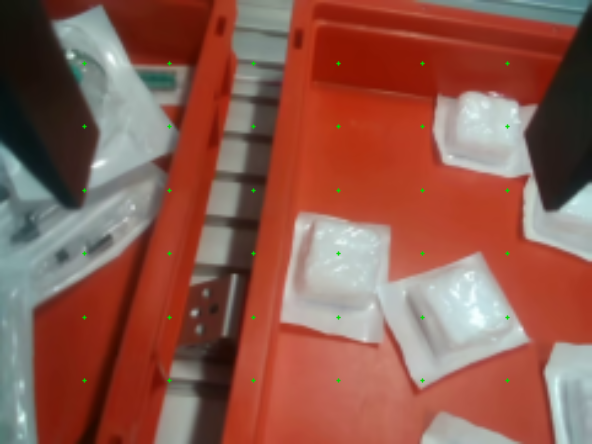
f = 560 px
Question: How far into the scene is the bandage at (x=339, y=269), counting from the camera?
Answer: 36.8 cm

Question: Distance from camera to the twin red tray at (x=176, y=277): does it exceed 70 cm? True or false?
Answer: false

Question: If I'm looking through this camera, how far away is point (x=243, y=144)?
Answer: 44.6 cm

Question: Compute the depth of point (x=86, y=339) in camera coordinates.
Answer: 35.6 cm

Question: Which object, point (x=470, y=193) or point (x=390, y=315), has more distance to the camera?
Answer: point (x=470, y=193)

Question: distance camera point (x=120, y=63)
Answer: 44.0 cm

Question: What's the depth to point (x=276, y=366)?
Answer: 35.9 cm

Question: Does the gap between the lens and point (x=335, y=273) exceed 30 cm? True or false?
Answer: true

